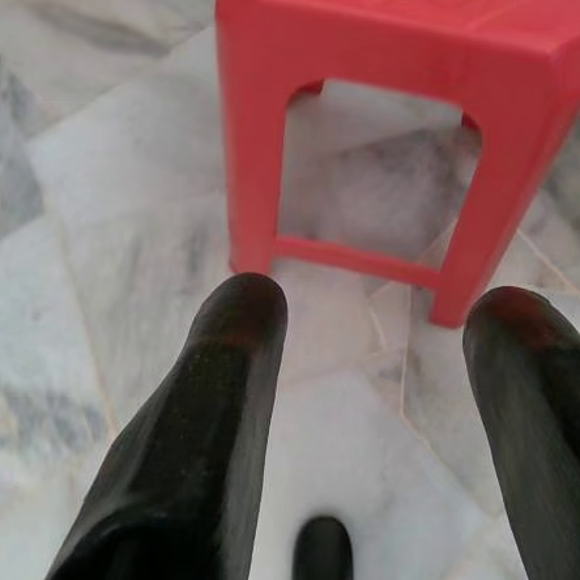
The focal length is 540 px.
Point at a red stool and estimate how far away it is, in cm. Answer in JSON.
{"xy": [508, 54], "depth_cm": 33.4}
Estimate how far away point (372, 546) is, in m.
0.62
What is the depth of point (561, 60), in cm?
33.7
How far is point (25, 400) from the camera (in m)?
0.67
